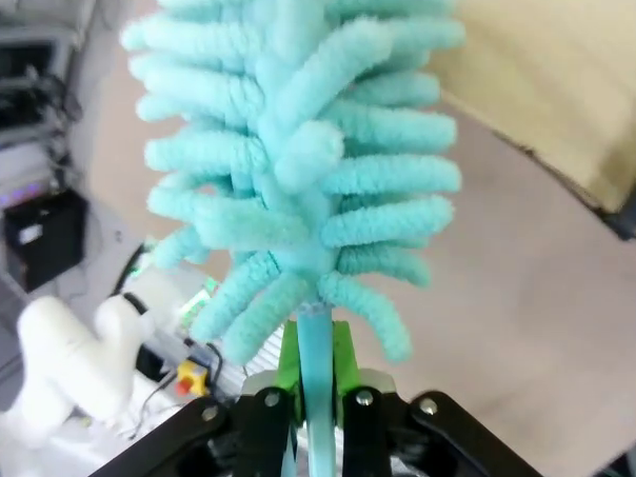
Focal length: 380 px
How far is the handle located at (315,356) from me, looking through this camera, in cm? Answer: Around 11.1 centimetres.
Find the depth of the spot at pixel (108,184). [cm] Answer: About 64.3 centimetres from the camera.
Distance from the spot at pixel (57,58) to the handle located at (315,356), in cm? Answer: Approximately 229.9 centimetres.
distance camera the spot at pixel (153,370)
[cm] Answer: Around 100.8 centimetres.
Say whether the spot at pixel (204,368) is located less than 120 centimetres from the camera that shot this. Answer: yes
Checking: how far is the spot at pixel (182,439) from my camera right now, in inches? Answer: Roughly 3.3 inches.
